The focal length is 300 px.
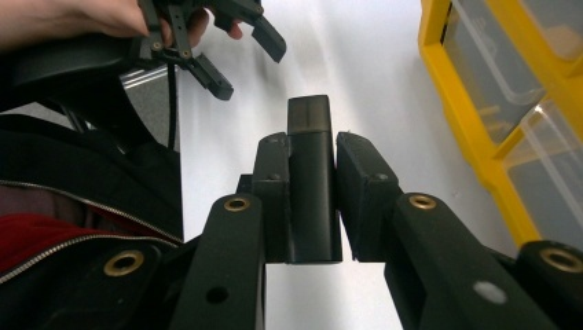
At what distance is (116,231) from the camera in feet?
1.012

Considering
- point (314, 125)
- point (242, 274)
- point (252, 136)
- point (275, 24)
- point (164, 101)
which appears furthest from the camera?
point (164, 101)

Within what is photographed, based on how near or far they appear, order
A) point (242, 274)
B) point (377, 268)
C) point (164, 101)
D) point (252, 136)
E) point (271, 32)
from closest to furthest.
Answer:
point (242, 274)
point (377, 268)
point (271, 32)
point (252, 136)
point (164, 101)

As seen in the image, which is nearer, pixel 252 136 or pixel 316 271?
pixel 316 271

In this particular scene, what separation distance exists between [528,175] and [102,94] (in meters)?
0.463

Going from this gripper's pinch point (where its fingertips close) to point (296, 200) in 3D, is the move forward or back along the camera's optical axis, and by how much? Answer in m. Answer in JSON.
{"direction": "back", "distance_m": 0.019}

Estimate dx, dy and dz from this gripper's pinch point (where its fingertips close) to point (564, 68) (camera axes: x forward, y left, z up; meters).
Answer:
(0.029, -0.122, 0.055)

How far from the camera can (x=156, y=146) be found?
41.9 centimetres

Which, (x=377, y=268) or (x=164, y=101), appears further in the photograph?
(x=164, y=101)

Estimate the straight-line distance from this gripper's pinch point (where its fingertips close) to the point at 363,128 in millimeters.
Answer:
191

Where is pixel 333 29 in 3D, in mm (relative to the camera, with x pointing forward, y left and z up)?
(345, -50, 158)

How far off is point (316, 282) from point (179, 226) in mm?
158

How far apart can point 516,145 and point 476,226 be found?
71mm

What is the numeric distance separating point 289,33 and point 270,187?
32.8 centimetres

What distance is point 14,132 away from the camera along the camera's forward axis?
0.293 m

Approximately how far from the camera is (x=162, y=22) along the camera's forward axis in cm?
25.2

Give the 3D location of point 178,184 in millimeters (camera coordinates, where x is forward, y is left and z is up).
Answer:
(337, 127, -22)

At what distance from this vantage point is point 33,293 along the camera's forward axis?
8.43 inches

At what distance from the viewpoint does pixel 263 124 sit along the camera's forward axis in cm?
31.9

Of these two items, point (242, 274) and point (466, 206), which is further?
point (466, 206)

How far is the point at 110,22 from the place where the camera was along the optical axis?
0.287m

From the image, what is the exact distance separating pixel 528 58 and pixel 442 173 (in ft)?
0.379

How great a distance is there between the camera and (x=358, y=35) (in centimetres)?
33.3

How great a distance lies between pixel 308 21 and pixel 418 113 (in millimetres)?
179

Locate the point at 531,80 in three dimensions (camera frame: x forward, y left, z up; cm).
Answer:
(15.8, -12.9, 4.6)

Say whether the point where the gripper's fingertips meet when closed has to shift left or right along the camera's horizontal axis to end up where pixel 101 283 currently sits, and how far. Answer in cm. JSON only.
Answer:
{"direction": "left", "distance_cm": 4.2}

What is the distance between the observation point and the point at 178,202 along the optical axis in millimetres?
325
